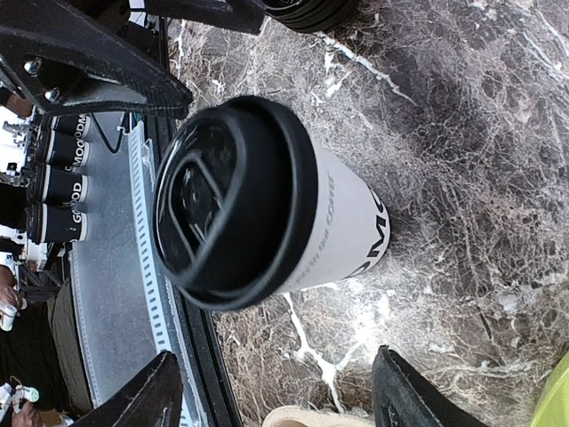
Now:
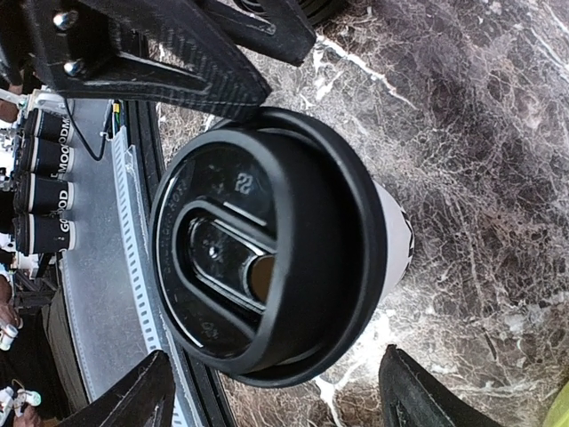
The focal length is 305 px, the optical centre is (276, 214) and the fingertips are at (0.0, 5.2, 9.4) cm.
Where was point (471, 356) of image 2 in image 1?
[467, 335]
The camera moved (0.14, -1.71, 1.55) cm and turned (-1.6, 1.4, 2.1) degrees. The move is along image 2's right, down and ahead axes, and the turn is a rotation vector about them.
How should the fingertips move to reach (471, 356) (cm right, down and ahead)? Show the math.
In image 1: (467, 335)
Lens distortion: too large to triangulate
Estimated depth ~ 13.5 cm
Right of the camera ~ 11.1 cm
Down from the camera ~ 8.0 cm
Offset = (right, down, depth) - fingertips = (11.1, 8.0, 13.5) - (0.0, 5.2, 9.4) = (11.1, 2.8, 4.1) cm
Between the fingers? no
